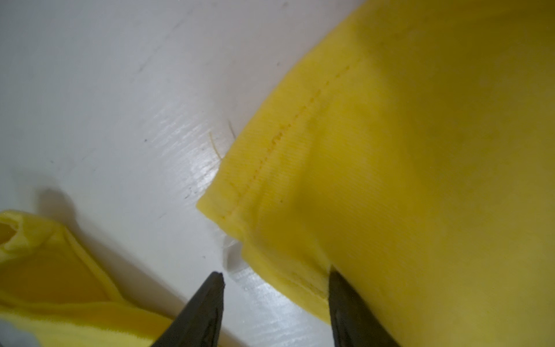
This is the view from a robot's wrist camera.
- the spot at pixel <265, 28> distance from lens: 0.072 metres
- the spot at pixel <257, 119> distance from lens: 0.080 metres
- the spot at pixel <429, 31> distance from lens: 0.068 metres
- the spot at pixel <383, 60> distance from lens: 0.071 metres
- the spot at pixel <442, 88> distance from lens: 0.071 metres
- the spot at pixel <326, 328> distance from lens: 0.107 metres
